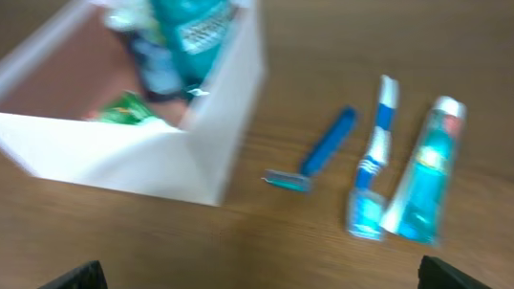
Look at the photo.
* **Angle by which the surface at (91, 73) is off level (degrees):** 86
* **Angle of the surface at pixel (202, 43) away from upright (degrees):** 5
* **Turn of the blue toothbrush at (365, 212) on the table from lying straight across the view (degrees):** 70
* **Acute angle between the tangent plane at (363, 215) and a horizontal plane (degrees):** 8
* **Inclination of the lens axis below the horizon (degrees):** 48
